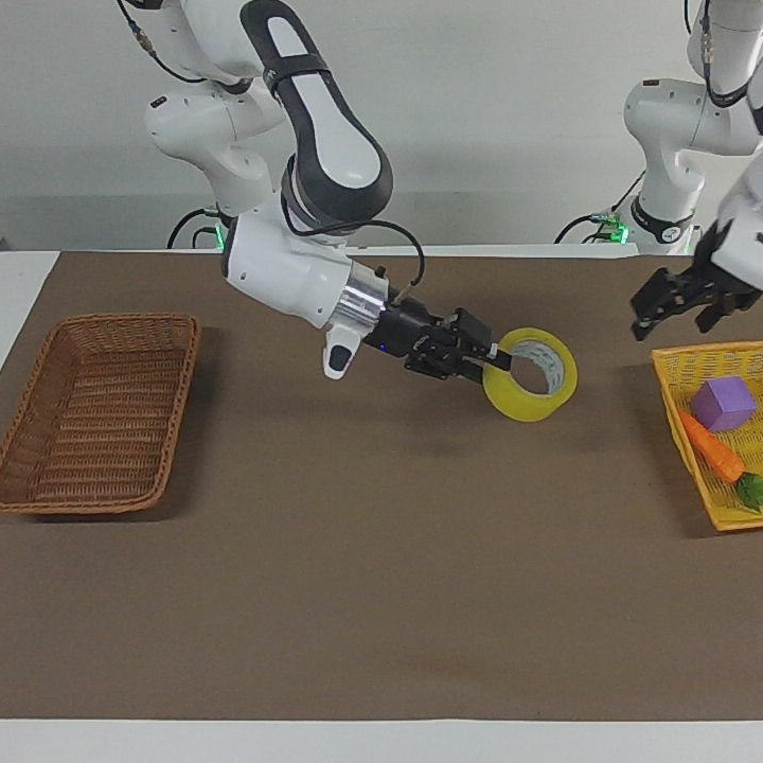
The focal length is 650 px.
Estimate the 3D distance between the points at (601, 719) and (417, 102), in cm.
144.3
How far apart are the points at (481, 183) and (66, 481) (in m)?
1.332
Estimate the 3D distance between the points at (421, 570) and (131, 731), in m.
0.390
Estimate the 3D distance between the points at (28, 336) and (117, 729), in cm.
67.2
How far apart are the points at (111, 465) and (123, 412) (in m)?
0.094
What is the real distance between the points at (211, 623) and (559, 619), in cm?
45.1
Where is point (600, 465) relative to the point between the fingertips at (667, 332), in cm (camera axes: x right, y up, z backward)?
-2.4, -18.5, -23.4
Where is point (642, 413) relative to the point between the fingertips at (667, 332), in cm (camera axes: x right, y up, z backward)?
5.7, -10.9, -28.8
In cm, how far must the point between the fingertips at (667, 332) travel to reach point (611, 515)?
31.3
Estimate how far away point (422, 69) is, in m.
1.591
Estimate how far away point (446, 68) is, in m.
1.592
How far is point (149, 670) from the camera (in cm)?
80.8
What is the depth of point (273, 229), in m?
0.688
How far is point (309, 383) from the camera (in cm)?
107.1
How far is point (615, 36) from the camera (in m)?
1.538
